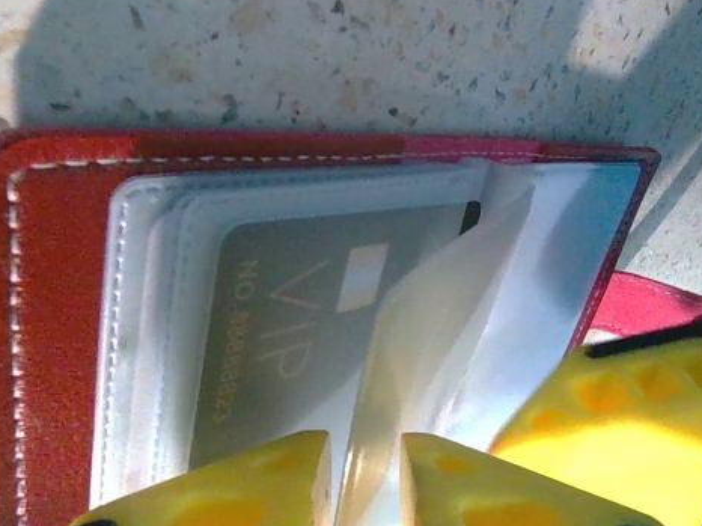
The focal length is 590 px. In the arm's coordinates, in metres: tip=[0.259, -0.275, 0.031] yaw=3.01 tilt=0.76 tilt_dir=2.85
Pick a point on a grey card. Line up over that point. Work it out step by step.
Grey card: pixel (297, 339)
Where the gripper would land: (324, 426)
Offset right in the image ≈ -0.004 m
Offset up in the image ≈ 0.023 m
Image right, in the arm's axes = (cos(yaw), sin(yaw)) = (cos(3.01), sin(3.01)) = (-0.991, 0.131)
Image up, in the arm's axes = (-sin(yaw), cos(yaw)) = (-0.131, -0.991)
Move = offset right · image right + offset up · image up = -0.004 · (-0.991, 0.131) + 0.023 · (-0.131, -0.991) = (0.001, -0.023) m
New position = tip + move = (0.259, -0.275) + (0.001, -0.023) = (0.260, -0.298) m
Length of the move = √(0.001² + (-0.023)²) = 0.023 m
Lined up before the move (within 0.02 m)? 0.023 ≥ 0.02, so no
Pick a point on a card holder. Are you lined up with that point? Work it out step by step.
Card holder: pixel (41, 370)
Where the gripper would land: (324, 426)
Offset right in the image ≈ -0.035 m
Offset up in the image ≈ 0.034 m
Image right, in the arm's axes = (cos(yaw), sin(yaw)) = (cos(3.01), sin(3.01)) = (-0.991, 0.131)
Image up, in the arm's axes = (-sin(yaw), cos(yaw)) = (-0.131, -0.991)
Move = offset right · image right + offset up · image up = -0.035 · (-0.991, 0.131) + 0.034 · (-0.131, -0.991) = (0.030, -0.038) m
New position = tip + move = (0.259, -0.275) + (0.030, -0.038) = (0.289, -0.313) m
Length of the move = √(0.030² + (-0.038)²) = 0.048 m
Lined up (within 0.02 m)? 0.048 ≥ 0.02, so no
